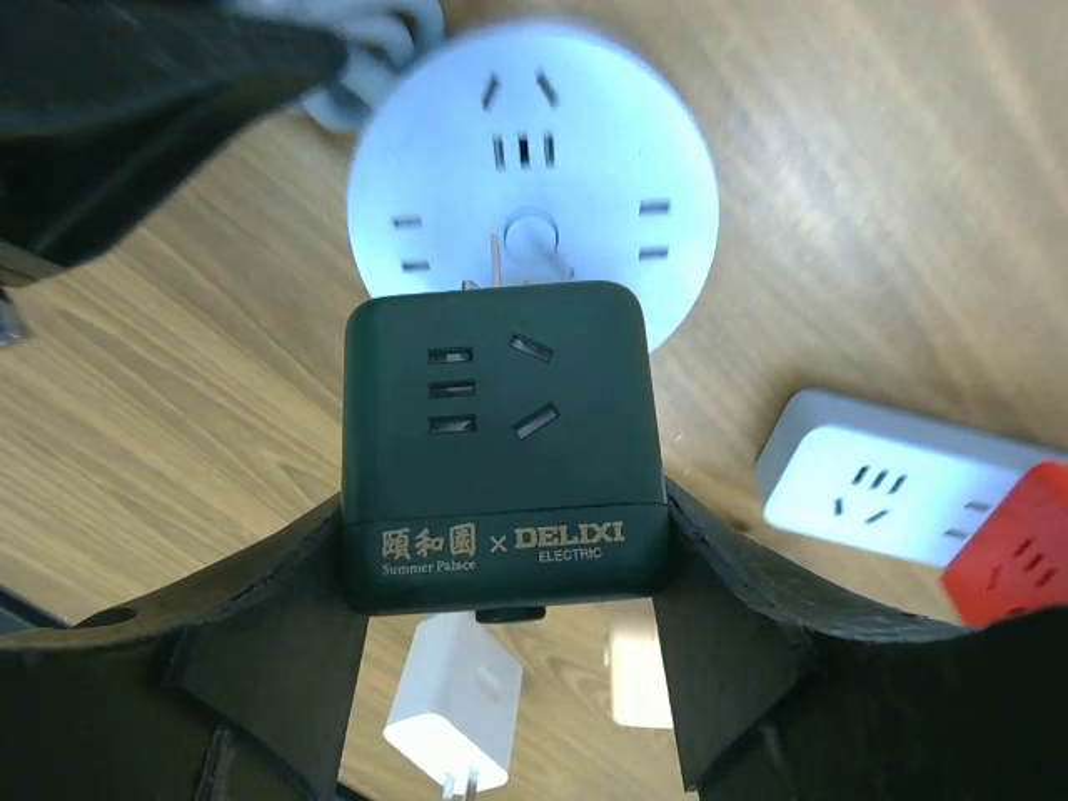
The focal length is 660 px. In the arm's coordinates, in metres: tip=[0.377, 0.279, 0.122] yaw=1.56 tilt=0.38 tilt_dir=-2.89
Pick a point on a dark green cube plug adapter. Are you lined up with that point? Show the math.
Dark green cube plug adapter: pixel (503, 483)
Spot straight below the gripper: (514, 491)
Offset right in the picture ≈ 0.003 m
Offset up in the picture ≈ 0.025 m
Picture right, in the arm's axes = (cos(yaw), sin(yaw)) = (cos(1.56), sin(1.56)) = (0.011, 1.000)
Picture up, in the arm's axes = (-sin(yaw), cos(yaw)) = (-1.000, 0.011)
Move = offset right · picture right + offset up · picture up = 0.003 · (0.011, 1.000) + 0.025 · (-1.000, 0.011) = (-0.025, 0.003) m
Target = tip + move = (0.377, 0.279) + (-0.025, 0.003) = (0.352, 0.282) m
Distance to move = √((-0.025)² + 0.003²) = 0.025 m
Lined up (within 0.02 m)? 0.025 ≥ 0.02, so no
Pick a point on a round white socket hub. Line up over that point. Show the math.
Round white socket hub: pixel (536, 137)
Spot straight below the gripper: (514, 491)
Offset right in the picture ≈ 0.001 m
Offset up in the picture ≈ 0.069 m
Picture right, in the arm's axes = (cos(yaw), sin(yaw)) = (cos(1.56), sin(1.56)) = (0.011, 1.000)
Picture up, in the arm's axes = (-sin(yaw), cos(yaw)) = (-1.000, 0.011)
Move = offset right · picture right + offset up · picture up = 0.001 · (0.011, 1.000) + 0.069 · (-1.000, 0.011) = (-0.069, 0.002) m
Target = tip + move = (0.377, 0.279) + (-0.069, 0.002) = (0.308, 0.281) m
Distance to move = √((-0.069)² + 0.002²) = 0.069 m
Lined up before moving (within 0.02 m)? 0.069 ≥ 0.02, so no
